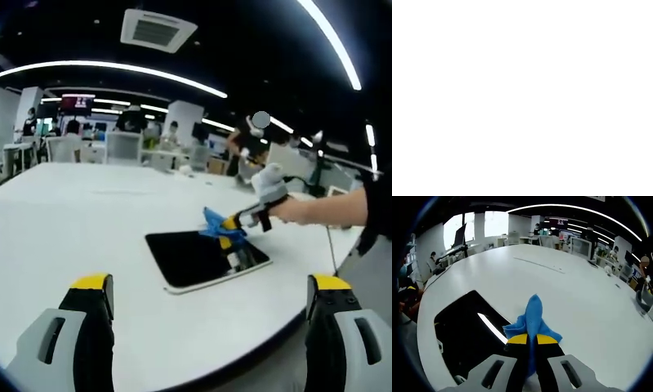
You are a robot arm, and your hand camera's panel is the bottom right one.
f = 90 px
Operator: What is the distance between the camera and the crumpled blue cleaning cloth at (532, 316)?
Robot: 118 millimetres.
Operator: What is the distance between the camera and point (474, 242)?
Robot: 3300 millimetres.
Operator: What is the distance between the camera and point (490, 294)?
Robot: 210 millimetres.
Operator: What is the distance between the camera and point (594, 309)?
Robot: 184 millimetres.
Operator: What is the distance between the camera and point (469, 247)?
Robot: 1418 millimetres.
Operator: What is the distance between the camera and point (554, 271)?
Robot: 337 millimetres.
